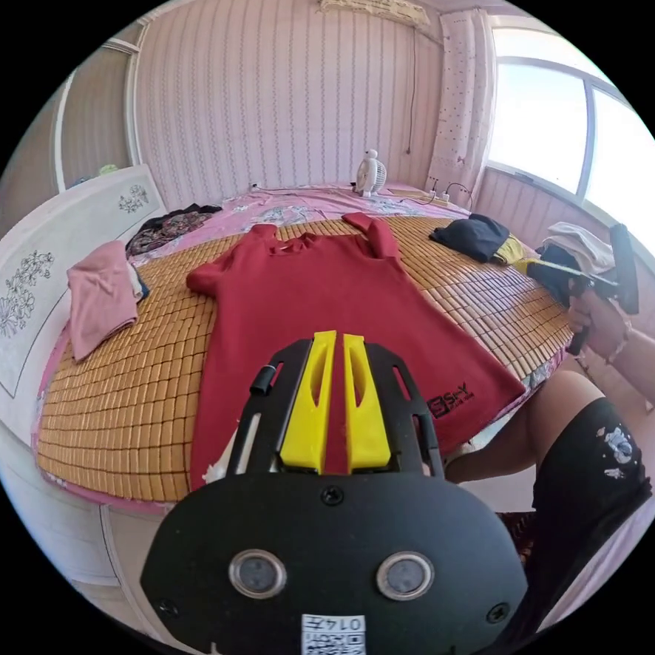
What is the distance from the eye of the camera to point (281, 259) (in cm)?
55.9

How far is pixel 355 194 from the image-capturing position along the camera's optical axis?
1205mm

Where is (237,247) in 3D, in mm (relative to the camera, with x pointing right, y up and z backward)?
(-256, 227, -537)

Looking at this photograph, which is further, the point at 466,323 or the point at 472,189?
the point at 472,189

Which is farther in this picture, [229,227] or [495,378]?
[229,227]

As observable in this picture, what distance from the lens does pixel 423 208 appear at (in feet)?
3.353

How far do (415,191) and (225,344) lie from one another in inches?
71.40

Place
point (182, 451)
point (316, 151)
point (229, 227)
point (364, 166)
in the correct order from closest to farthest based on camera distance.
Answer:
point (182, 451) < point (229, 227) < point (364, 166) < point (316, 151)

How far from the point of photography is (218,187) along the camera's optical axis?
1446mm

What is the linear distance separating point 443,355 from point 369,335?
132 millimetres

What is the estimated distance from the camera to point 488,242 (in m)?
0.565

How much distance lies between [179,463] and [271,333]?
257mm

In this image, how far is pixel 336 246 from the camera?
1.979 ft

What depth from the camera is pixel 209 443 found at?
0.223 metres

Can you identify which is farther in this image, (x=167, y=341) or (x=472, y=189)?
(x=472, y=189)

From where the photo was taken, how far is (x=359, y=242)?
60.9 cm

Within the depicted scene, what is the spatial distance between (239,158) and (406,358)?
199.3 centimetres

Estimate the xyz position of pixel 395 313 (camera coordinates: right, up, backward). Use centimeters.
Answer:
(13.1, 2.7, -38.5)

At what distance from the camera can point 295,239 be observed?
65.2 centimetres

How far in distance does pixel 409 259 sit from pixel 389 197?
91.9 cm

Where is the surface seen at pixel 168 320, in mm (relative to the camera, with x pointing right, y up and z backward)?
(-383, 19, -415)

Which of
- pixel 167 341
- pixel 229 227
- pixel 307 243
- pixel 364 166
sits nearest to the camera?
pixel 167 341

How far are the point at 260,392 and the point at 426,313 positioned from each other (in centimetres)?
37.9
